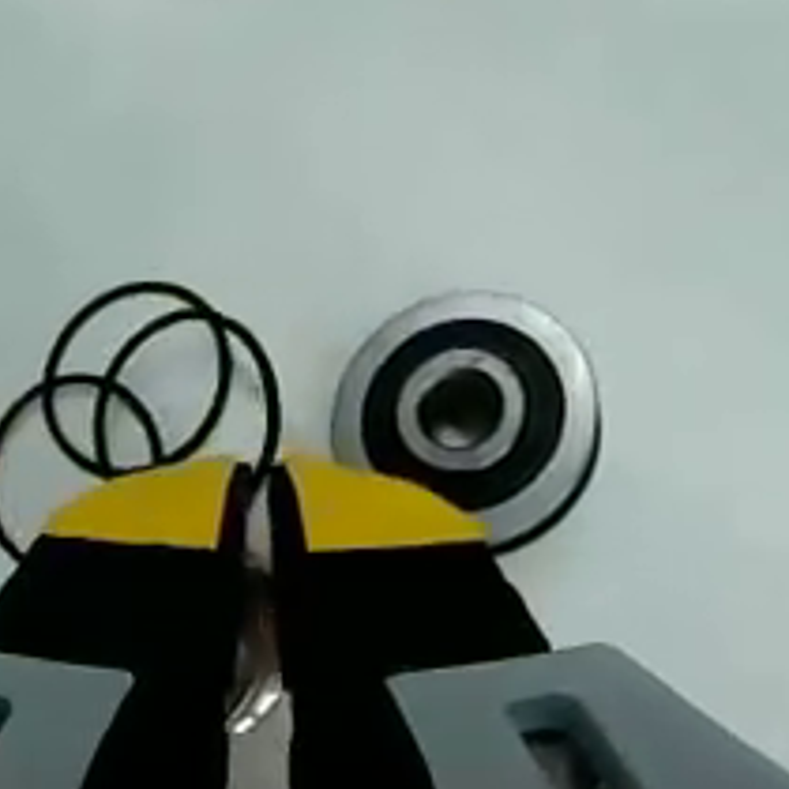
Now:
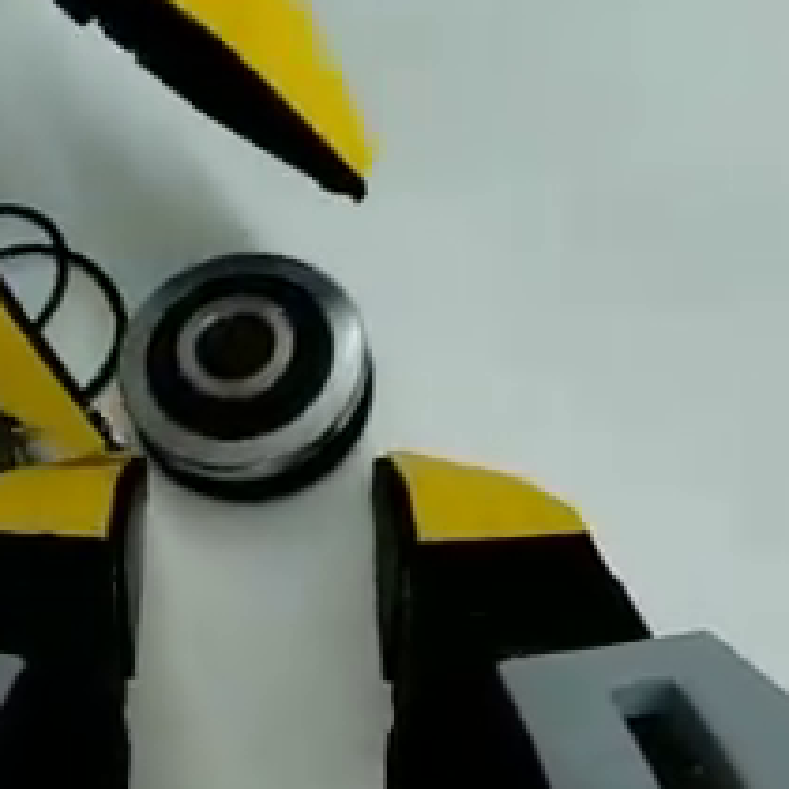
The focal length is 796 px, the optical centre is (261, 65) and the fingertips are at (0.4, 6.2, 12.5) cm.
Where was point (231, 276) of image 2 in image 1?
[431, 327]
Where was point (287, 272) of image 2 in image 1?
[485, 310]
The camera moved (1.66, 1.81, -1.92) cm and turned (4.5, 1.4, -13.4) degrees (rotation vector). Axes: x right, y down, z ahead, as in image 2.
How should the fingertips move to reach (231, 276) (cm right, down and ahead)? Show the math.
In image 1: (431, 327)
Lens distortion: noticeable, but triangulation still works here
Corrected for the turn = (431, 327) rotated by (-4.5, -1.4, 13.4) degrees = (342, 428)
Disparity in y = 428 − 276 = 152 px
Pixels from centre = 428 − 65 = 363 px
Depth = (focal length × move down − pixels from centre × move ahead) / disparity = (796 × 1.81 − 363 × (-1.92)) / 152 = (1440.76 − (-696.96)) / 152 = 2137.72 / 152 = 14.1 cm
Right of the camera = (x − centre x) × depth / focal length = (231 − 261) × 14.1 / 796 = -0.5 cm
Down from the camera = (y − centre y) × depth / focal length = (276 − 65) × 14.1 / 796 = 3.7 cm
From the fingertips = (right, down, depth) − fingertips = (-0.5, 3.7, 14.1) − (0.4, 6.2, 12.5) = (-0.9, -2.5, 1.6) cm
Between the fingers? no
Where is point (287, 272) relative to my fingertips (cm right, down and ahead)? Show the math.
In image 1: (485, 310)
Lens distortion: noticeable, but triangulation still works here
Corrected for the turn = (485, 310) rotated by (-4.5, -1.4, 13.4) degrees = (399, 423)
Disparity in y = 423 − 272 = 151 px
Pixels from centre = 423 − 65 = 358 px
Depth = (focal length × move down − pixels from centre × move ahead) / disparity = (796 × 1.81 − 358 × (-1.92)) / 151 = (1440.76 − (-687.36)) / 151 = 2128.12 / 151 = 14.1 cm
Right of the camera = (x − centre x) × depth / focal length = (287 − 261) × 14.1 / 796 = 0.5 cm
Down from the camera = (y − centre y) × depth / focal length = (272 − 65) × 14.1 / 796 = 3.7 cm
From the fingertips = (right, down, depth) − fingertips = (0.5, 3.7, 14.1) − (0.4, 6.2, 12.5) = (0.1, -2.5, 1.6) cm
Between the fingers? no
